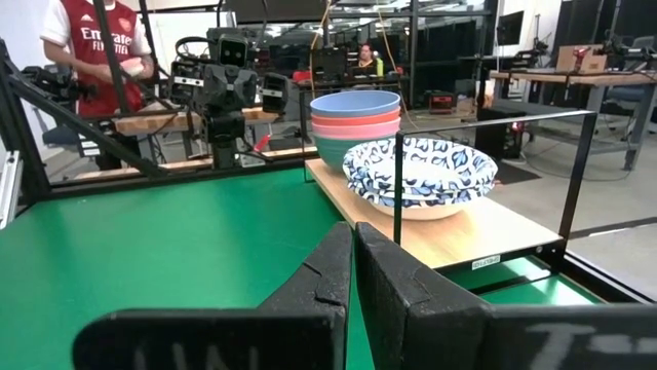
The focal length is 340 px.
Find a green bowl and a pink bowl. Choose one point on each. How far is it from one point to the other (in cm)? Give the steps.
Green bowl: at (332, 147), depth ≈ 52.4 cm
Pink bowl: at (368, 132), depth ≈ 49.7 cm
Gap across the image ≈ 5.6 cm
Depth gap = 52.4 − 49.7 = 2.7 cm
Straight-line distance = √(gap across the image² + depth gap²) = √(5.6² + 2.7²) = 6.2 cm
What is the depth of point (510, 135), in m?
3.17
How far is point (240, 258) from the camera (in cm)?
42.1
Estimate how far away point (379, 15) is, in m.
4.52
